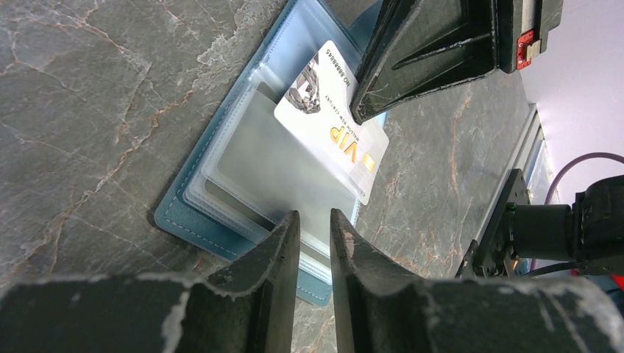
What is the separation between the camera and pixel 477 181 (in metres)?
0.350

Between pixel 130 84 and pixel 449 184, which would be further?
pixel 449 184

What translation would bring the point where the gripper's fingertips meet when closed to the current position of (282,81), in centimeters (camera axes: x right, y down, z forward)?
(-1.5, -6.8, 1.3)

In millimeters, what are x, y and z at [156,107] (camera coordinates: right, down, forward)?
(-65, -28, 127)

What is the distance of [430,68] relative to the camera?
0.581ft

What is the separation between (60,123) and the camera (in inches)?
4.17

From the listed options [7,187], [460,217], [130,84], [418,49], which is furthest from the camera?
[460,217]

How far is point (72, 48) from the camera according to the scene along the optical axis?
0.110m

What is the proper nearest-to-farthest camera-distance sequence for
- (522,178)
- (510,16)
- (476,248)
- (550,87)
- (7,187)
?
(7,187) → (510,16) → (476,248) → (522,178) → (550,87)

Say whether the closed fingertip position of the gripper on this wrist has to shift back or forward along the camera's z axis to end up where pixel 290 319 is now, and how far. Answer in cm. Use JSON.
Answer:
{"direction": "back", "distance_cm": 3.3}

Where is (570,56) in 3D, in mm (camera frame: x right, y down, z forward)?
(399, -190, 496)

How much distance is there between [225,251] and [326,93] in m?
0.096

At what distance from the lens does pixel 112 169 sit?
0.115m

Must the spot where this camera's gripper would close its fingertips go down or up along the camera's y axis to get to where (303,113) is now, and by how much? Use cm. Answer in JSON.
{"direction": "up", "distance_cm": 5.1}

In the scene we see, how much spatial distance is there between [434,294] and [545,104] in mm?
672

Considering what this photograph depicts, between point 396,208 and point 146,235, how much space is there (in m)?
0.171

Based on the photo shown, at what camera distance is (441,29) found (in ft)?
0.536

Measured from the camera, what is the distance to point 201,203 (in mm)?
128

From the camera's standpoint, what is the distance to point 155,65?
128 millimetres

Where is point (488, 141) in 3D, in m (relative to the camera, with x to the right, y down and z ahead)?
(0.210, -0.044, 0.386)

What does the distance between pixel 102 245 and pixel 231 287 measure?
0.073 meters

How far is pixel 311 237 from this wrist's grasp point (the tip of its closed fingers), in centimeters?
1.8

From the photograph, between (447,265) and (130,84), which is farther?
(447,265)

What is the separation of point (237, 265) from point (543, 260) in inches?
16.09

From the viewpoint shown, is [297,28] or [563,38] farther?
[563,38]

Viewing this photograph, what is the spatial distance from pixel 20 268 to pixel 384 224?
0.622ft

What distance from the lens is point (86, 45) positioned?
0.113 meters
